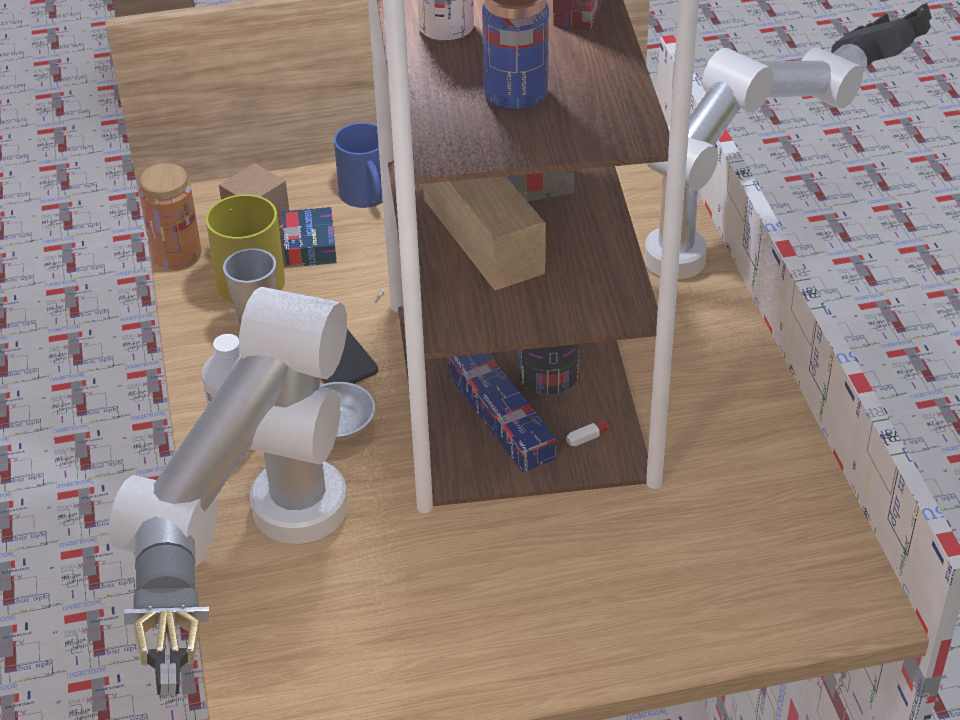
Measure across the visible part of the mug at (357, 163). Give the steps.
Physical size ≈ 11.8 cm
Edges: (354, 123), (361, 207)
Size in pixels = √((361 - 354)² + (207 - 123)²) = 84 px
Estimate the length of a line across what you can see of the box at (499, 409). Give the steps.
Physical size ≈ 5.4 cm
Edges: (484, 421), (520, 394)
Size in pixels = √((520 - 484)² + (421 - 394)²) = 45 px
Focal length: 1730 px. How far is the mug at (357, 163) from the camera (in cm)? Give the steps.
Depth = focal length × physical size / size in pixels = 1730 × 11.8 / 84 = 243.0 cm
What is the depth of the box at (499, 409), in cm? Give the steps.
Depth = focal length × physical size / size in pixels = 1730 × 5.4 / 45 = 207.6 cm
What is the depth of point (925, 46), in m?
4.326
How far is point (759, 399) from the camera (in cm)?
212.7
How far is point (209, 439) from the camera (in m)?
1.864
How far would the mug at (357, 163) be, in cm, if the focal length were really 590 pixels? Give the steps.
Depth = focal length × physical size / size in pixels = 590 × 11.8 / 84 = 82.9 cm
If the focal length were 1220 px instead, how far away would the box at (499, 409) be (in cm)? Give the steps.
Depth = focal length × physical size / size in pixels = 1220 × 5.4 / 45 = 146.4 cm
